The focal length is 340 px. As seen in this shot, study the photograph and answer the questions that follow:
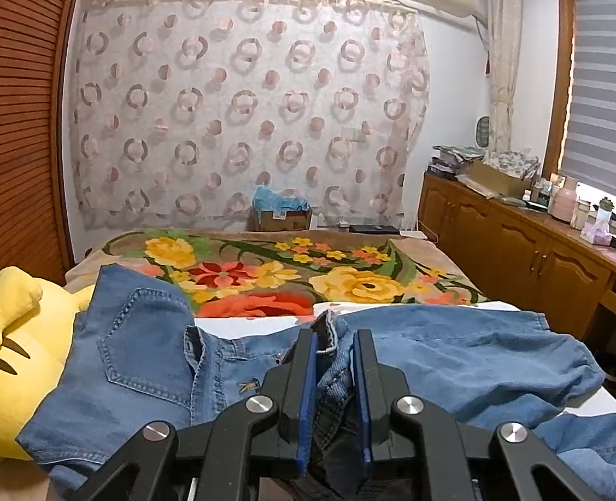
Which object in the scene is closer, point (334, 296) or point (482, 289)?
point (334, 296)

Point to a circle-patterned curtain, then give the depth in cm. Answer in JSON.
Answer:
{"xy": [246, 99], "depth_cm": 177.8}

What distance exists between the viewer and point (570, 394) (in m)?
0.29

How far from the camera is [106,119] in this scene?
1.61 m

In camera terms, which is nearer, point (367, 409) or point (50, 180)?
point (367, 409)

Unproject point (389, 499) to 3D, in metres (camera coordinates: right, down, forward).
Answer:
(0.028, 0.092, 0.097)

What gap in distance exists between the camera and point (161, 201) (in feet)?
6.15

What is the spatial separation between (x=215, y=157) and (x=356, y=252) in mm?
1048

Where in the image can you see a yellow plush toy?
(11, 362)

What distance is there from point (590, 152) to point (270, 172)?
188.7cm

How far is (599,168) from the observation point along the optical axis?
1.26 metres

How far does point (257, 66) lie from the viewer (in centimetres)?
171.4

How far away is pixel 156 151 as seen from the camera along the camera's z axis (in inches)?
69.19

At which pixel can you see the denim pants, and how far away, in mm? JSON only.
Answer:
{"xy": [453, 362], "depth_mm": 339}

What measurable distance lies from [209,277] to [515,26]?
2.33 meters

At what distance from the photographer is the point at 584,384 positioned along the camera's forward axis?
302 mm

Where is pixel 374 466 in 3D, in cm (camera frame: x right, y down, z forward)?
(1.4, 4.7, 6.2)

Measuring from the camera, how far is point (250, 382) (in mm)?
322

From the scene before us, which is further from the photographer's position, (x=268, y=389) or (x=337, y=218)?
(x=337, y=218)

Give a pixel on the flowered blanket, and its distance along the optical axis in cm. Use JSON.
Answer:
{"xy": [289, 274], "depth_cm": 111.2}

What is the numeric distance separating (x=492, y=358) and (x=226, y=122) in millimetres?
1825
